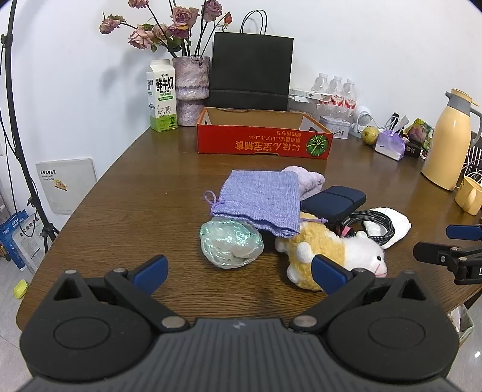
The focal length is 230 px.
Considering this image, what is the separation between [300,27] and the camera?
0.614 m

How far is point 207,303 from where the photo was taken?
20.4 centimetres

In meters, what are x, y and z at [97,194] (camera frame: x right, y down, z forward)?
(-0.259, -0.012, 0.353)

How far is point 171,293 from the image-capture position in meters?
0.210

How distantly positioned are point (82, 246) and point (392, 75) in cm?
115.9

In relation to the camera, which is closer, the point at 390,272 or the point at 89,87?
the point at 390,272

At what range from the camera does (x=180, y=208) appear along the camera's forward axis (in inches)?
13.02

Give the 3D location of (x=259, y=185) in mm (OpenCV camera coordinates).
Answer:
(26, -20, 287)

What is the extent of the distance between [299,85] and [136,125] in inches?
25.54

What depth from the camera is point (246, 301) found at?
0.209m

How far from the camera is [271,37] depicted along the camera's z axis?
555mm

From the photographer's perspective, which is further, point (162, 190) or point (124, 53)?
point (124, 53)

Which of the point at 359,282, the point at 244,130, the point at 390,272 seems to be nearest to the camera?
the point at 359,282

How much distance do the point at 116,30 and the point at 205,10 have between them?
0.413m

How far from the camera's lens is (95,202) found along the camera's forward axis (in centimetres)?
33.1

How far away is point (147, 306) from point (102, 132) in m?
0.969

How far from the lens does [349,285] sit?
8.0 centimetres

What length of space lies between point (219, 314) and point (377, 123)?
3.280 feet

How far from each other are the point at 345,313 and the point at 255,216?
15.7 cm

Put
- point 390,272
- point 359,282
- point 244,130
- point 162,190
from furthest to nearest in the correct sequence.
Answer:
point 244,130, point 162,190, point 390,272, point 359,282

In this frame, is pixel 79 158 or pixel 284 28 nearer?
pixel 284 28

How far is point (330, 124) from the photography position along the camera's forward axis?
69.7cm

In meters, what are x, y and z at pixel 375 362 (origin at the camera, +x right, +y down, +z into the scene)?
(0.033, 0.039, 0.036)
